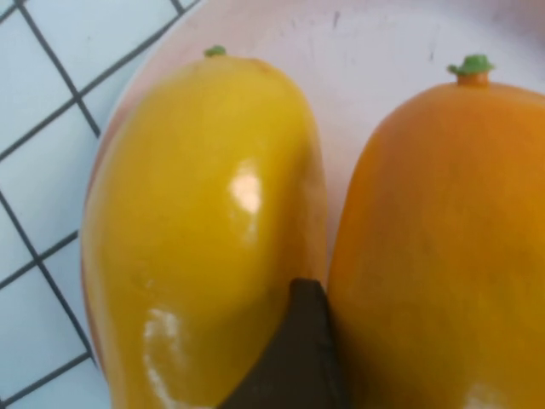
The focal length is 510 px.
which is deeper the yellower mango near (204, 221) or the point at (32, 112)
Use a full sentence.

Of the yellower mango near (204, 221) and the point at (32, 112), the more remote from the camera is the point at (32, 112).

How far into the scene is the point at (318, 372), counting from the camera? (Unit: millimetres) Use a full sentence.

Seen from the camera, the point at (318, 372) lies at a depth of 71 millimetres.

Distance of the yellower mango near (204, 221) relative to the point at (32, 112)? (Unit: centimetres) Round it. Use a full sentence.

Going straight from the point at (32, 112) to the yellower mango near (204, 221) covers 12 centimetres.

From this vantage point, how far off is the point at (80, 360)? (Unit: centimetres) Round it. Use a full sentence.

The point at (80, 360) appears at a camera distance of 20 centimetres.

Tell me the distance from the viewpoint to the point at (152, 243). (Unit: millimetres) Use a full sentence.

The z-distance from the camera to the point at (152, 243) is 115 millimetres.

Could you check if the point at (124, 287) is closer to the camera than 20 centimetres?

yep

